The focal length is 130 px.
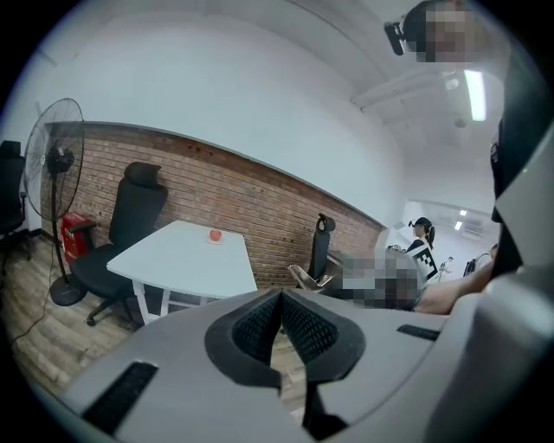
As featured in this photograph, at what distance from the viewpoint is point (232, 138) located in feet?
2.966

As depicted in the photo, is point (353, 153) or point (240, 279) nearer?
point (240, 279)

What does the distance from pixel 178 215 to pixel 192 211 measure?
0.130 metres

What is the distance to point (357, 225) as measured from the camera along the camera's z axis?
1905mm

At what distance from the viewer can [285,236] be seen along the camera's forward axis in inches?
56.35

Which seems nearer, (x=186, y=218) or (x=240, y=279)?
(x=240, y=279)

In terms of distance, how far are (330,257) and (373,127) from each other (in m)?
2.031

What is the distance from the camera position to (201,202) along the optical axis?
1037 mm

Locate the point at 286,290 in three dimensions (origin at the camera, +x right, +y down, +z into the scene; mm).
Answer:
(7, 57, 103)

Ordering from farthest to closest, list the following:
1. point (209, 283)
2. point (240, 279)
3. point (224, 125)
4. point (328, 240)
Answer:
point (328, 240) → point (224, 125) → point (240, 279) → point (209, 283)

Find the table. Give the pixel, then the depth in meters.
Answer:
[186,260], 0.520 meters

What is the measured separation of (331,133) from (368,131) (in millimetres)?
787

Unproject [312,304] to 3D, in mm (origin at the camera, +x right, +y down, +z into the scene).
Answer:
(24, 59, 84)

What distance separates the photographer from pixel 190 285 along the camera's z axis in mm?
396

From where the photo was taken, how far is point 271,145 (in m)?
1.031

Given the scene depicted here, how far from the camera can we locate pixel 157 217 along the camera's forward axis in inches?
35.62

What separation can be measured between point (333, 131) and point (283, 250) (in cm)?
147.5

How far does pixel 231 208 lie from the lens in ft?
3.773
